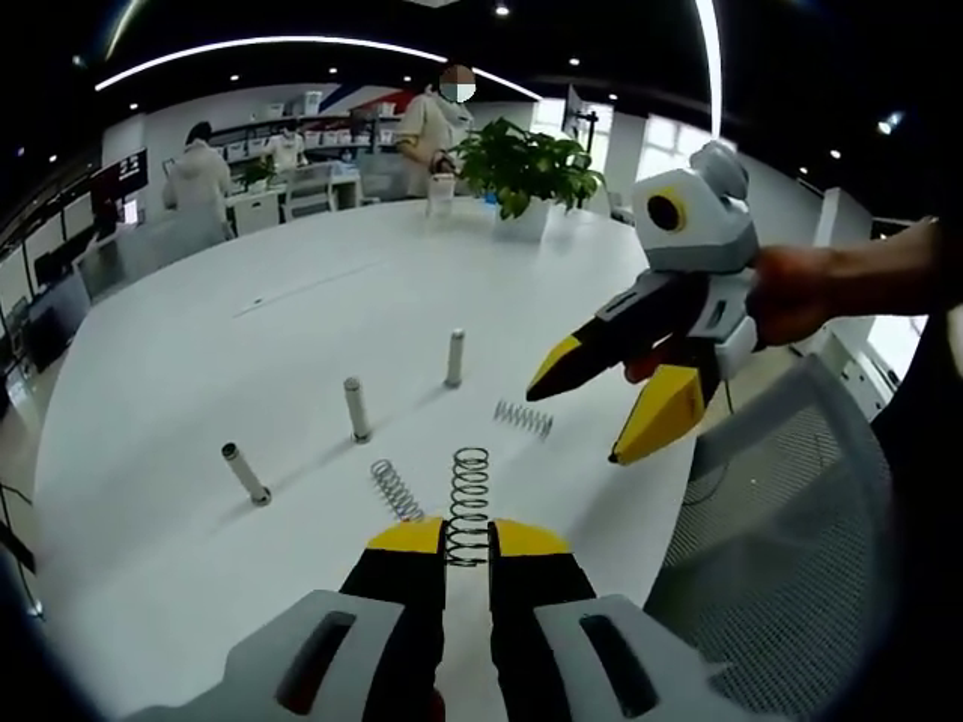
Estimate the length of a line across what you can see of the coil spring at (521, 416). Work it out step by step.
Real span ≈ 5.2 cm
Edge pixels: (497, 407), (550, 428)
Span in pixels = sqrt((550 - 497)^2 + (428 - 407)^2) = 57 px
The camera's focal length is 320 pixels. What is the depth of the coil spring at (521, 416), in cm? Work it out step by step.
Distance = focal length * real span / span in pixels = 320 * 5.2 / 57 = 29.2 cm
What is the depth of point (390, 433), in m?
0.253
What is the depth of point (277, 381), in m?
0.282
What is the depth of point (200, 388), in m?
0.255
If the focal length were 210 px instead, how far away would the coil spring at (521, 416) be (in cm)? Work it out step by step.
Distance = focal length * real span / span in pixels = 210 * 5.2 / 57 = 19.2 cm
